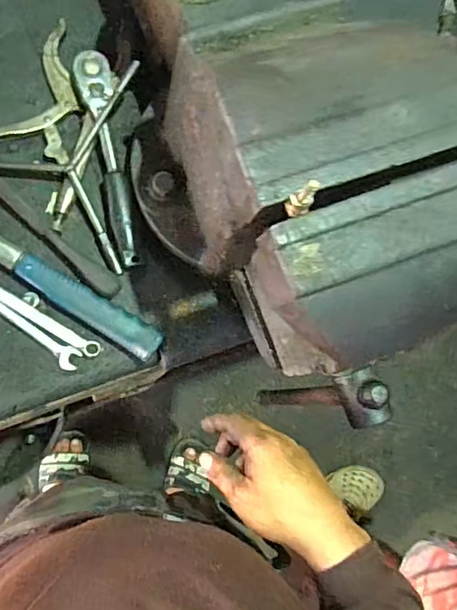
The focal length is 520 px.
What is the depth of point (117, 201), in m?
0.575
